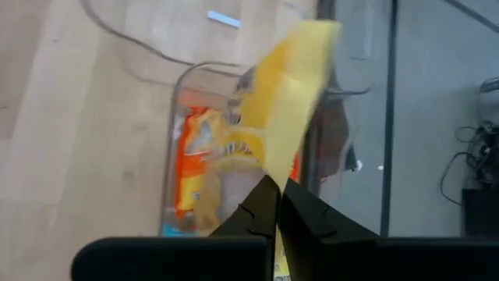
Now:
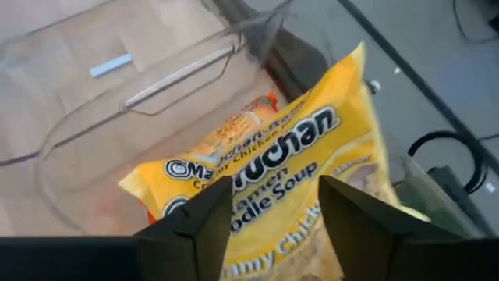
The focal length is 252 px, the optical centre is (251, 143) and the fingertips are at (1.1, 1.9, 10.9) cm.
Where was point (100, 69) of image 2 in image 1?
[215, 15]
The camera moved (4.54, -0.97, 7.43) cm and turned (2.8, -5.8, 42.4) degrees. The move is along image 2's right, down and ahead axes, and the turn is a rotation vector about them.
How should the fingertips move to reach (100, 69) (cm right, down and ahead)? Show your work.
Same point in image 1: (215, 15)
Lens distortion: small
With the camera's turn undone = (215, 15) rotated by (-2.8, 5.8, -42.4) degrees = (170, 78)
Parallax in x = 170 - 100 = 70 px
Pixels from centre = 170 - 251 = -81 px
Depth = (focal length * move right - pixels from centre * move ahead) / parallax = (252 * 4.54 - (-81) * 7.43) / 70 = (1144.08 - (-601.83)) / 70 = 1745.91 / 70 = 24.9 cm
Right of the camera ~ -15.1 cm
Down from the camera ~ -7.4 cm
From the fingertips = (right, down, depth) - fingertips = (-15.1, -7.4, 24.9) - (1.1, 1.9, 10.9) = (-16.2, -9.3, 14.0) cm
Is that point where the fingertips would close? no
